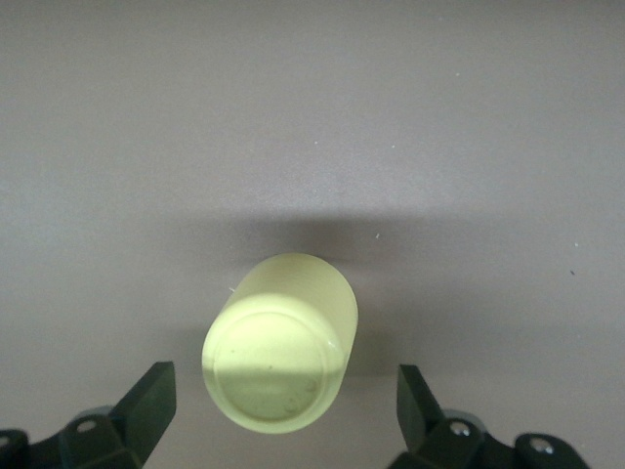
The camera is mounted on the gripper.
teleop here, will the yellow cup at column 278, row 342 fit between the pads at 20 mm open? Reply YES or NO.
NO.

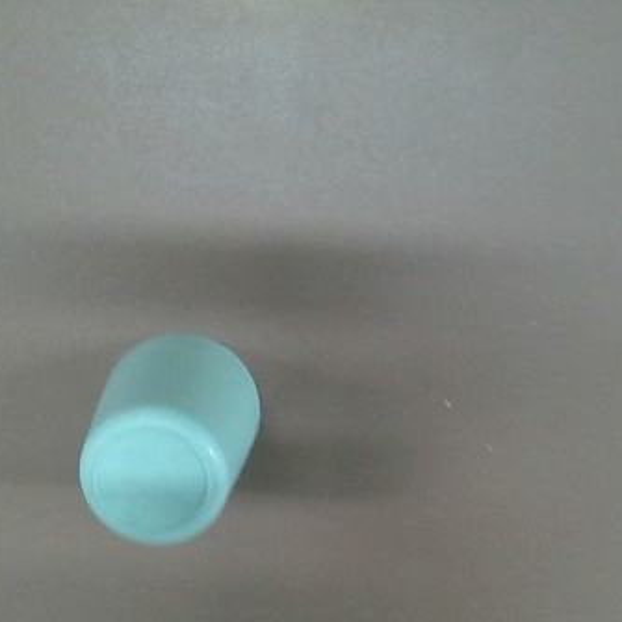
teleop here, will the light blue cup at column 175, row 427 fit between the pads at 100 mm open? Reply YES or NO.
YES.

